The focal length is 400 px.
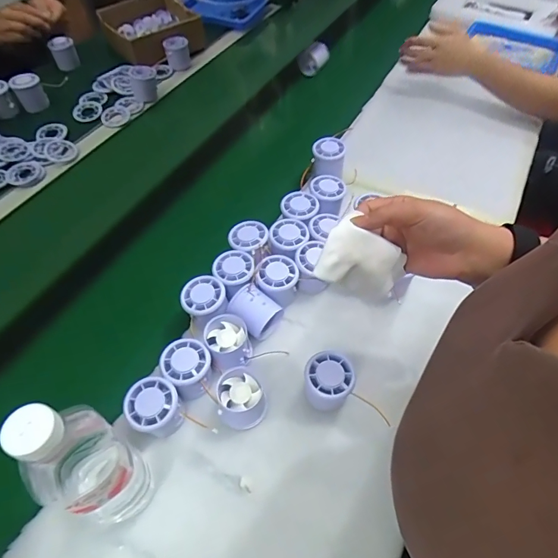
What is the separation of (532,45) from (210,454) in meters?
1.173

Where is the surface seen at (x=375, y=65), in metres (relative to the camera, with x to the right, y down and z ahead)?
(0.290, -0.645, 1.215)

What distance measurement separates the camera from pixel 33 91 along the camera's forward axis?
834mm

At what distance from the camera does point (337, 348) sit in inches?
21.08

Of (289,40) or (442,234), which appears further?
(289,40)

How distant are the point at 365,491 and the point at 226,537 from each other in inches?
6.06

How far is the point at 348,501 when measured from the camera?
434 mm

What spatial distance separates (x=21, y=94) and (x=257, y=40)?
62.6cm

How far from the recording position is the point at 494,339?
21.1 centimetres

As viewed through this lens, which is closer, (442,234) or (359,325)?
(442,234)

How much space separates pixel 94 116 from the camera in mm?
844

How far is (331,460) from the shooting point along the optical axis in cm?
45.3

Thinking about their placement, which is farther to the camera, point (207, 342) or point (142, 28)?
point (142, 28)

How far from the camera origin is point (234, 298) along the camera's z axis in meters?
0.511

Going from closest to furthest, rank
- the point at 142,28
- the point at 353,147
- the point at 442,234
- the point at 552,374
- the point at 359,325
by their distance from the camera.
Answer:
the point at 552,374 → the point at 442,234 → the point at 359,325 → the point at 353,147 → the point at 142,28

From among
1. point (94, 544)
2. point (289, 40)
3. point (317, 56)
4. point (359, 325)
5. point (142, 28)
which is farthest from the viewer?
point (289, 40)

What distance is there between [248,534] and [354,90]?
1.123 metres

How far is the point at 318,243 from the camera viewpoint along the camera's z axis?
1.814 ft

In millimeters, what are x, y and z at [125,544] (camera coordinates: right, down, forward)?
(-154, 266, 404)

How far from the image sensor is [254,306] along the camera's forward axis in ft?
1.657

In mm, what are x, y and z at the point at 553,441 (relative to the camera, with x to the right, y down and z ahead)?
(97, 58, 143)

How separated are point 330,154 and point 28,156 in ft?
1.825

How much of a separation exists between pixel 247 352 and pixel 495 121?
728 millimetres
